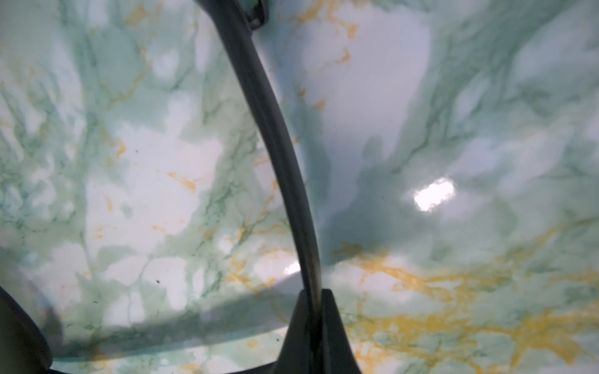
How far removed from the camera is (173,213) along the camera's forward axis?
0.389 feet

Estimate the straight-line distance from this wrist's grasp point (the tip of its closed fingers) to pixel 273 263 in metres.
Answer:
0.031

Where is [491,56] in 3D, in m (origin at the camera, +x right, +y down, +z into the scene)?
(0.063, -0.041, 0.073)

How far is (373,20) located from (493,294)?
0.124m

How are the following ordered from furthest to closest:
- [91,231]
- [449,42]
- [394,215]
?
1. [91,231]
2. [394,215]
3. [449,42]

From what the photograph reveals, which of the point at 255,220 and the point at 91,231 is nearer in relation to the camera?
the point at 255,220

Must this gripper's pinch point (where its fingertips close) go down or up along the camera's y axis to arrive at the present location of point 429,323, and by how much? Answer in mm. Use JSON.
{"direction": "down", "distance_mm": 18}

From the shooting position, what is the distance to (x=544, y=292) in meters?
0.094

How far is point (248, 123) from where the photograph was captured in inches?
3.74

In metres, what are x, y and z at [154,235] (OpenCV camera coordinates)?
(-0.094, 0.030, 0.127)

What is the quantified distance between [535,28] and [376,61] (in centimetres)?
5.0

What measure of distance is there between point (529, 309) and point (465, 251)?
4.1cm

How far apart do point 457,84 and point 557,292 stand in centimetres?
9.9

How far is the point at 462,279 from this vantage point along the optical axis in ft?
0.325

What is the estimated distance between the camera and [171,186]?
113 millimetres

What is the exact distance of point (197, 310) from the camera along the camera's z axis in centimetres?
14.1

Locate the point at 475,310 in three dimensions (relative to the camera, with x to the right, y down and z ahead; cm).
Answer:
(8.1, 5.8, 10.3)

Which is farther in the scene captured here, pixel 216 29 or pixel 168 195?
pixel 168 195

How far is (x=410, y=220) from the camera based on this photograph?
0.095 m

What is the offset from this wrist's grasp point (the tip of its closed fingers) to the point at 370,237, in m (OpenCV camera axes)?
(0.029, -0.027, 0.006)

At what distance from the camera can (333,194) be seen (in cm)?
9.8

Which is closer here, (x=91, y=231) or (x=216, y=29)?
(x=216, y=29)

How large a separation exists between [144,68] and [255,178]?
0.069 metres

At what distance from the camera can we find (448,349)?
0.112 metres

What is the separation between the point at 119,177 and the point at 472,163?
0.576 ft

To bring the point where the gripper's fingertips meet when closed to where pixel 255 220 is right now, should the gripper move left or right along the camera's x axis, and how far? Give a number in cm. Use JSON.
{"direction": "left", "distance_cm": 2.9}

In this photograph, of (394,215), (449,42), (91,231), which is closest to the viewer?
(449,42)
